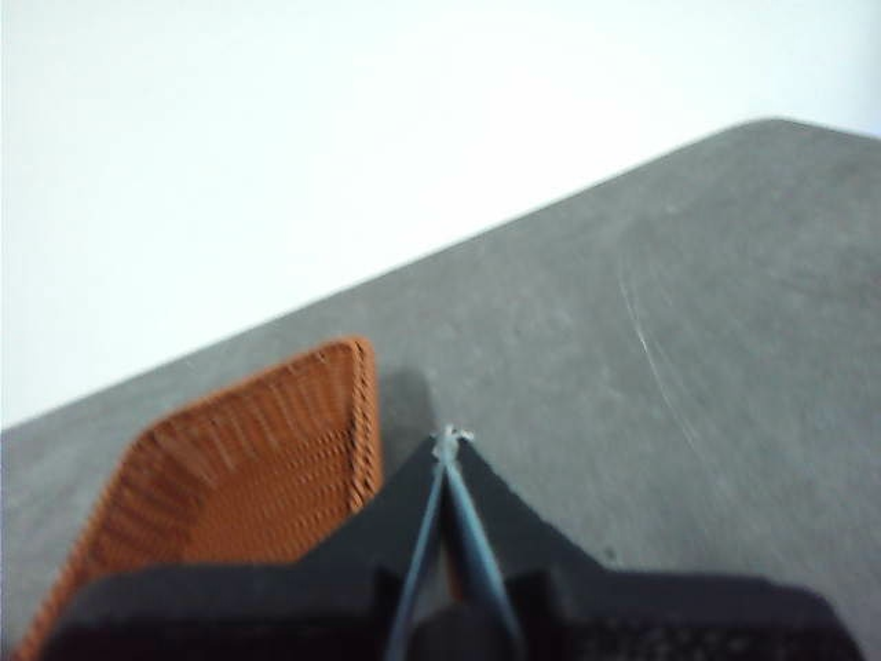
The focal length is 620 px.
1. Determine how far the end effector tips are from the basket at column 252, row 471. Use inches. Leave out the unit.
15.1
